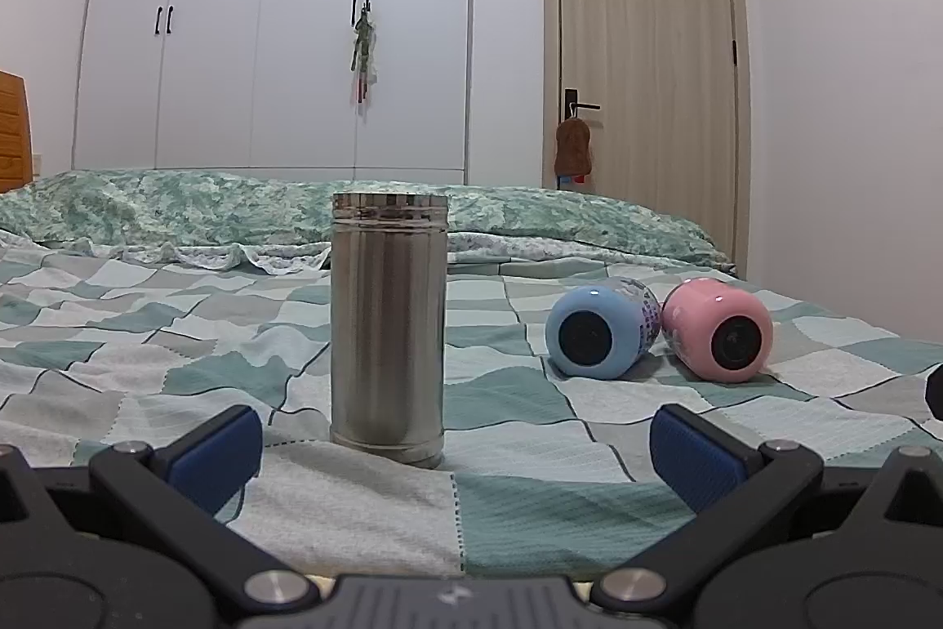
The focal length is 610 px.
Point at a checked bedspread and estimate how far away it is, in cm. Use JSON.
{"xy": [53, 344], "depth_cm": 45.9}
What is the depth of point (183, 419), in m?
0.316
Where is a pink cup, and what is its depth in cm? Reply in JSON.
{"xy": [720, 332], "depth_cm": 46.6}
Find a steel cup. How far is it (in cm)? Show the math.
Position in the image: (388, 327)
Opposite edges: (331, 328), (443, 330)
Size in the image = √((443 - 331)² + (330 - 328)²) = 112 px
True size ≈ 5.9 cm
Distance = focal length · true size / size in the image = 610 · 5.9 / 112 = 32.1 cm
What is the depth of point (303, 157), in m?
2.341
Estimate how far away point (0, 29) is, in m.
1.642
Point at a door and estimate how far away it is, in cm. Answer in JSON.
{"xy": [649, 66], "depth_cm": 238.2}
